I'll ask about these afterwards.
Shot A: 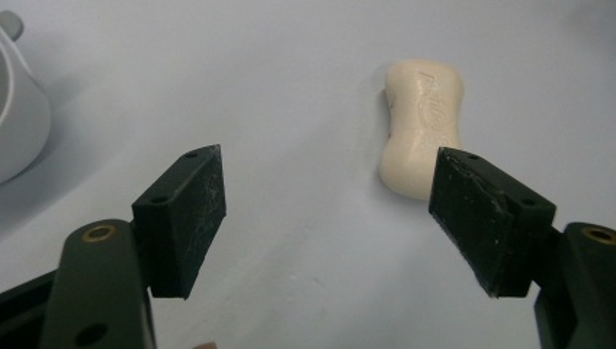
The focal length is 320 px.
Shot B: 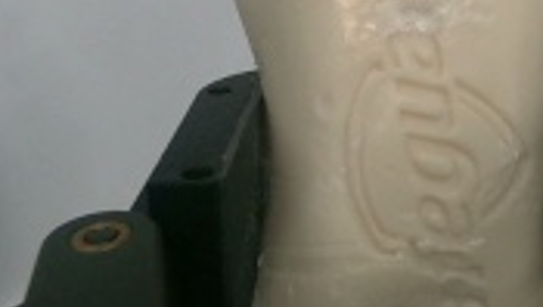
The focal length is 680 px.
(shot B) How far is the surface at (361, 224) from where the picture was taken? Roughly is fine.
8 cm

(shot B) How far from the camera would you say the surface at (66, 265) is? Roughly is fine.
7 cm

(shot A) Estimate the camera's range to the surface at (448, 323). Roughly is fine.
17 cm

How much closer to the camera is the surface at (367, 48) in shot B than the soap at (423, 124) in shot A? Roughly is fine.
11 cm

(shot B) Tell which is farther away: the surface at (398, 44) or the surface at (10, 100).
the surface at (10, 100)

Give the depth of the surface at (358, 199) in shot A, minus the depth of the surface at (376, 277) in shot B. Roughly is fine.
12 cm

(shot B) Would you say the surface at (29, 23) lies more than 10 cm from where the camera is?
yes

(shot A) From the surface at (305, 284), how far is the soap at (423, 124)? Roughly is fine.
11 cm

